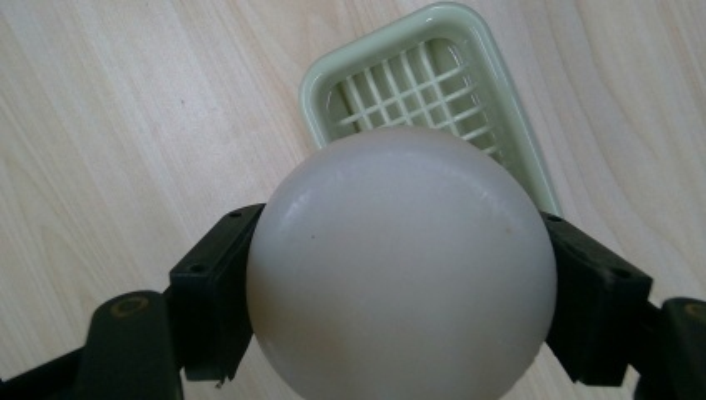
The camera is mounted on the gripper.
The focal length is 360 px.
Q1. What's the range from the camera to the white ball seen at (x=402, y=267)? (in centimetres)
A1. 6.9 cm

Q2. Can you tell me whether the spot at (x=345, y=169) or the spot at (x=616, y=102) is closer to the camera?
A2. the spot at (x=345, y=169)

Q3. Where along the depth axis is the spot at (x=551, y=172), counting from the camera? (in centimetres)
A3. 18.2 cm

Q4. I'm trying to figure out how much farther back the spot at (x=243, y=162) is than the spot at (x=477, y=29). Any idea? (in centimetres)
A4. 4.4 cm

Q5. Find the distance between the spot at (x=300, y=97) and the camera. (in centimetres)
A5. 15.2 cm

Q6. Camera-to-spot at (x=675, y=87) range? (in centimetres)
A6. 17.4 cm

